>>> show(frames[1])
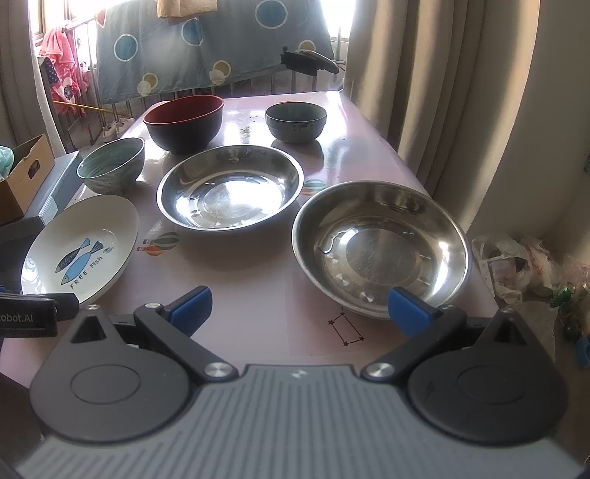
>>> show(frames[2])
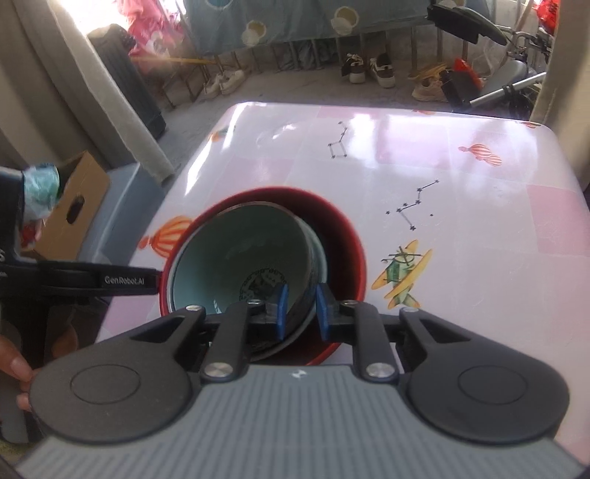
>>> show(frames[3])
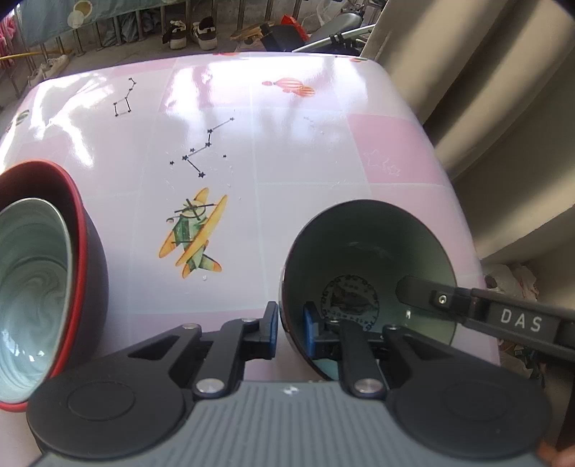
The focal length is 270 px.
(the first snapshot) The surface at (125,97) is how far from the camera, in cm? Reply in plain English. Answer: The surface at (125,97) appears at a camera distance of 173.4 centimeters.
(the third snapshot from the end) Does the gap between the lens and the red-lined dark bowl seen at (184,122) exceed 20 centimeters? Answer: Yes.
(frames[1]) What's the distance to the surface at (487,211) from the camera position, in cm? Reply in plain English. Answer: The image puts the surface at (487,211) at a depth of 68.3 centimeters.
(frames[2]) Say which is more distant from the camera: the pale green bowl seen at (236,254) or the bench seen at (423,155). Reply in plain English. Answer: Of the two, the pale green bowl seen at (236,254) and the bench seen at (423,155), the farther is the bench.
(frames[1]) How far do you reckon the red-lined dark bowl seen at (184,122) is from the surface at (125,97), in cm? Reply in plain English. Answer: The Euclidean distance from the red-lined dark bowl seen at (184,122) to the surface at (125,97) measures 202.9 centimeters.
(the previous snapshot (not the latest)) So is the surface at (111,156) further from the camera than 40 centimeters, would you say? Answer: Yes.
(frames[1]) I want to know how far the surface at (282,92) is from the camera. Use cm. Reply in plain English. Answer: Looking through the camera, the surface at (282,92) is about 176.2 centimeters away.
